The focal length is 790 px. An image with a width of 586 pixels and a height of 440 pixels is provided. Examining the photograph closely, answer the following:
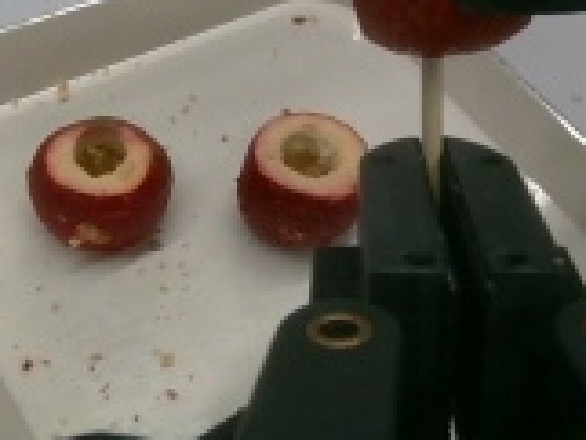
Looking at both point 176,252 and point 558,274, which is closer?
point 558,274

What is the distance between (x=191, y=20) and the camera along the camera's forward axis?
0.213 metres

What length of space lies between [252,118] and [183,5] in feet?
0.121

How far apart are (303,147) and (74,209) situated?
5.2 centimetres

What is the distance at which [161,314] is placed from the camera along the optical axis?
170mm

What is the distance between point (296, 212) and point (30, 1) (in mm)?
105

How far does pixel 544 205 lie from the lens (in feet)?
0.670

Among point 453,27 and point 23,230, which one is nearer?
point 453,27

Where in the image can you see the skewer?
(431, 96)

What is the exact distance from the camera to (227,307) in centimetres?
17.3

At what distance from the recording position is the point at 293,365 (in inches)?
2.60

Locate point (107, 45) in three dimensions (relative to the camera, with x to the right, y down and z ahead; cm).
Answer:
(-4.7, -4.5, 20.2)

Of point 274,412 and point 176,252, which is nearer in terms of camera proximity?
point 274,412

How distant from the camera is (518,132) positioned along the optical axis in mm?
207

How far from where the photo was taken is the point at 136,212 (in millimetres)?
166

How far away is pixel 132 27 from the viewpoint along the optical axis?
0.203 metres

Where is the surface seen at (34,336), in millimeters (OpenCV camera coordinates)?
(-51, 23, 163)

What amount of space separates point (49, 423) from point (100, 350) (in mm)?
17
